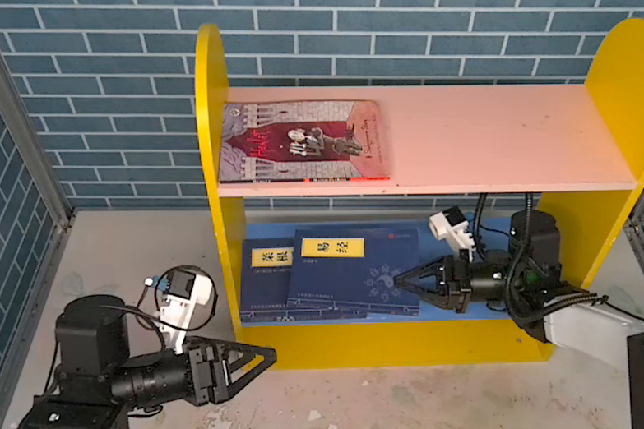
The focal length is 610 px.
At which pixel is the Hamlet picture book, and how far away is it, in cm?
(281, 141), 73.8 cm
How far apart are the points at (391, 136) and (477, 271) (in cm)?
22.5
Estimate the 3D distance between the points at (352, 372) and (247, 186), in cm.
43.8
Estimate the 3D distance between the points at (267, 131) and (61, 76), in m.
0.517
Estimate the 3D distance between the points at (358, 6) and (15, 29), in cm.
56.2
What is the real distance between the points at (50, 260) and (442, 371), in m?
0.811
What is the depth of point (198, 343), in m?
0.671
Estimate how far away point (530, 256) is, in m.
0.789
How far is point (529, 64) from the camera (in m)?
1.036
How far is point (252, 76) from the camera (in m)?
1.056
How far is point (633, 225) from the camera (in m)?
1.274
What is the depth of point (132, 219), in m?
1.260
